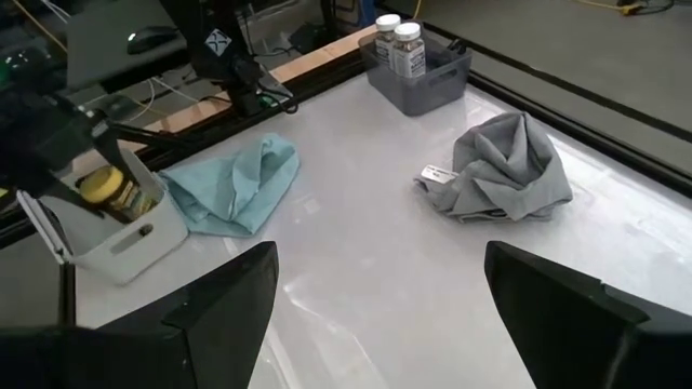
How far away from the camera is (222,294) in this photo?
0.228ft

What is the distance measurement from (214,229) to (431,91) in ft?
1.366

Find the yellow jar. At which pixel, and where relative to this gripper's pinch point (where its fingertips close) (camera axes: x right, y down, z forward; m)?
(103, 186), offset (-0.307, -0.029, 0.301)

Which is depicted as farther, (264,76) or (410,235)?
(264,76)

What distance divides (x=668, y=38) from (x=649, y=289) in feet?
8.756

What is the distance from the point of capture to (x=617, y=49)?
86.02 inches

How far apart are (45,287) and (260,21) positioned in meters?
3.127

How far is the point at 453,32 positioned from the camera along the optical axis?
2.698 m

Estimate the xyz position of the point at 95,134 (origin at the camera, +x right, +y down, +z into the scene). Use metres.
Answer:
(-0.289, -0.069, 0.389)

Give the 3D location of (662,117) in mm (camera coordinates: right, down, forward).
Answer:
(1548, -392, 1729)

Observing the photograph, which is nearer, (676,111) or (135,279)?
(135,279)

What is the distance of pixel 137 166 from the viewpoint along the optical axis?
20.21 inches

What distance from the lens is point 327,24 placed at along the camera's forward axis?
2.761 m

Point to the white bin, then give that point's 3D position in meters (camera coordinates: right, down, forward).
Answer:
[136, 238], at (-0.290, 0.057, 0.465)

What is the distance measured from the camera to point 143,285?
0.479 meters

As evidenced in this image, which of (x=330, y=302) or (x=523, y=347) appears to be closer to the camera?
(x=523, y=347)

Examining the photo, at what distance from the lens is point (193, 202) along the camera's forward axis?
54.9 centimetres

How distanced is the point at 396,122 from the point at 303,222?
254mm

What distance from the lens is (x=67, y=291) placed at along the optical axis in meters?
0.493
